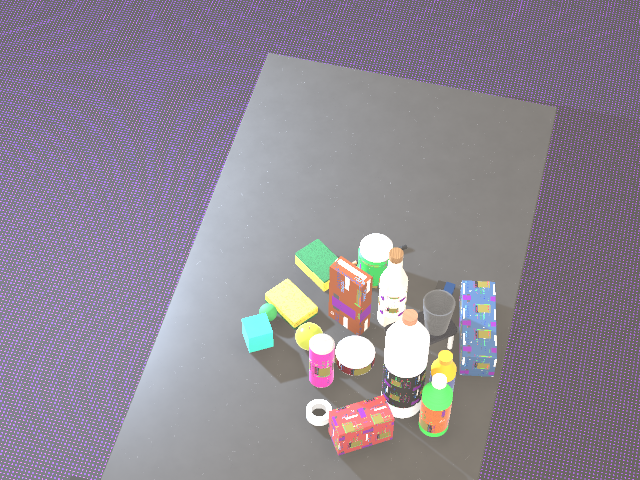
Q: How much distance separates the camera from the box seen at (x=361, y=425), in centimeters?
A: The camera is 293 cm from the box seen at (x=361, y=425).
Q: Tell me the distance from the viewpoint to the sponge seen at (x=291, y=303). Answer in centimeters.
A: It's 318 cm away.
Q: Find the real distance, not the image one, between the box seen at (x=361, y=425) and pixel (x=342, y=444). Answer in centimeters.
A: The distance is about 6 cm.
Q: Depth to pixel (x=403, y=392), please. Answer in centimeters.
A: Pixel (x=403, y=392) sits about 295 cm away.
